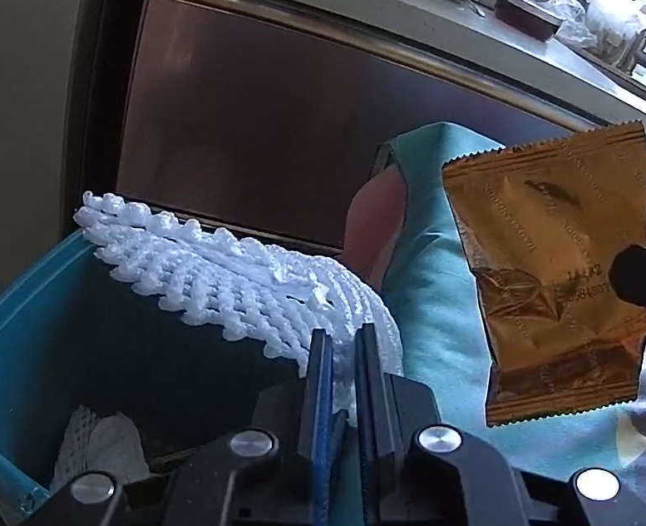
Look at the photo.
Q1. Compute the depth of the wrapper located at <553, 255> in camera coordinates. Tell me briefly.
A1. Its depth is about 17.9 centimetres.

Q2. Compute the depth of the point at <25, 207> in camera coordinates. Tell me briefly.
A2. Its depth is about 56.7 centimetres.

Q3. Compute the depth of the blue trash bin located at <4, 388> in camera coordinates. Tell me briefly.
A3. Its depth is about 24.9 centimetres.

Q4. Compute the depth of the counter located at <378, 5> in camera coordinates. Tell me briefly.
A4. Its depth is about 53.6 centimetres.

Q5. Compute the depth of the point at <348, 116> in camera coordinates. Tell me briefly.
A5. Its depth is about 62.5 centimetres.

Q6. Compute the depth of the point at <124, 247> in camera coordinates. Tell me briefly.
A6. Its depth is about 14.4 centimetres.

